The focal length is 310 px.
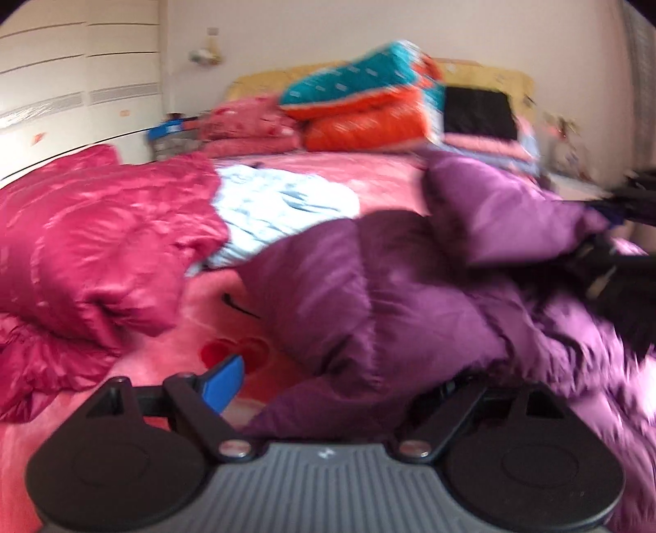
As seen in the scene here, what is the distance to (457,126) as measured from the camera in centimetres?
104.5

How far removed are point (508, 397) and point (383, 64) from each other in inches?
45.97

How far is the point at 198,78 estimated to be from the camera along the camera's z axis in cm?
179.5

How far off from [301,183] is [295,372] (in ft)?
0.76

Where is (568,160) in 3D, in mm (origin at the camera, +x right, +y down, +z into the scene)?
(1349, -708, 1168)

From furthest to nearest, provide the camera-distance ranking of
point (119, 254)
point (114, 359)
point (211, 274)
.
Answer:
point (211, 274) > point (114, 359) > point (119, 254)

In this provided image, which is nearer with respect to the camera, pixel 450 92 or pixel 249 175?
pixel 249 175

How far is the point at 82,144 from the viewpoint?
1434 mm

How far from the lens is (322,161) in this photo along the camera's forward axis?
1.01 meters

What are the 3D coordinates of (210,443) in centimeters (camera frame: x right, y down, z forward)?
(-2.6, 3.5, 6.0)

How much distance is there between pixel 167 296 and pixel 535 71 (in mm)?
1908

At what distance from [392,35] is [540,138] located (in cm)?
100.1

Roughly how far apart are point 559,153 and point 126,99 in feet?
9.62

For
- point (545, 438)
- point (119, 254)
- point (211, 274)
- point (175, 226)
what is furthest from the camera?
point (211, 274)

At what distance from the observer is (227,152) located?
1421 millimetres

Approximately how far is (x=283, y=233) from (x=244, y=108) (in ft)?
4.46

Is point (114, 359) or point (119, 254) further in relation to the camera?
point (114, 359)

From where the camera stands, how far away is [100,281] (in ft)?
0.40

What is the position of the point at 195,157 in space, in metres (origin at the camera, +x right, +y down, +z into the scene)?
(-0.180, -0.183, 0.373)

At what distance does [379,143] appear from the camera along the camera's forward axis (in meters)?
1.11

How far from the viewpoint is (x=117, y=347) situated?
6.38 inches

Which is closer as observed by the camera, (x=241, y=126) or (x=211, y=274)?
(x=211, y=274)

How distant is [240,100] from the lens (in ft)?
4.50
